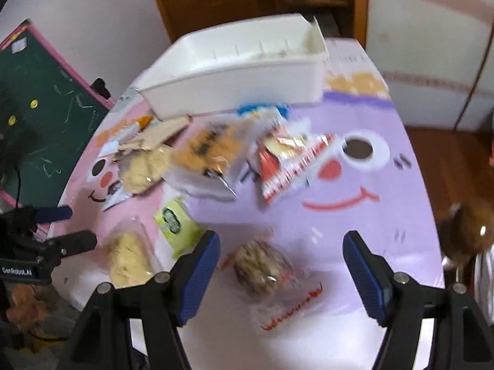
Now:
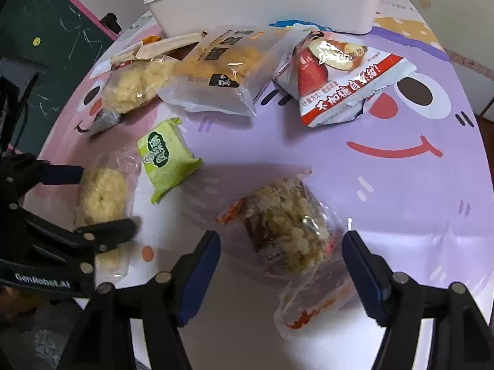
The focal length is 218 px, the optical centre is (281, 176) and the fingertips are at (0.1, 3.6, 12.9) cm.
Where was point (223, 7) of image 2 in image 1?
[201, 94]
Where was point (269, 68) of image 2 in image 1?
[242, 153]
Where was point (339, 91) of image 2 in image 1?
[288, 176]
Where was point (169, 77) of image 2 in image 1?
[169, 163]
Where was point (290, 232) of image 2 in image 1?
[252, 272]
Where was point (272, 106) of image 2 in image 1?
[247, 183]
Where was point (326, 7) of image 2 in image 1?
[282, 87]
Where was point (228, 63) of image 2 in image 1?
[213, 156]
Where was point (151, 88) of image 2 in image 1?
[156, 172]
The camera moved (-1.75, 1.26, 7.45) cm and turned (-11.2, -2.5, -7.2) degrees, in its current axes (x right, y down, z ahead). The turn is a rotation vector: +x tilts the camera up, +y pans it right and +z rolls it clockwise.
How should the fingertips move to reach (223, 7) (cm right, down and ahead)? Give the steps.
Match in image 1: (201, 94)
Lens distortion: too large to triangulate
Depth ≈ 20.1 cm
Right of the camera ≈ -7.1 cm
Down from the camera ≈ -20.7 cm
Offset = (right, down, depth) - fingertips = (-7.1, -20.7, 20.1) - (0.1, 3.6, 12.9) = (-7.2, -24.3, 7.2) cm
Between the fingers? no
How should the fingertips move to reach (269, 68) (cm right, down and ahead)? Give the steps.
Match in image 1: (242, 153)
Lens distortion: too large to triangulate
Depth ≈ 15.6 cm
Right of the camera ≈ -0.9 cm
Down from the camera ≈ -8.5 cm
Offset = (right, down, depth) - fingertips = (-0.9, -8.5, 15.6) - (0.1, 3.6, 12.9) = (-1.0, -12.1, 2.7) cm
Between the fingers? no
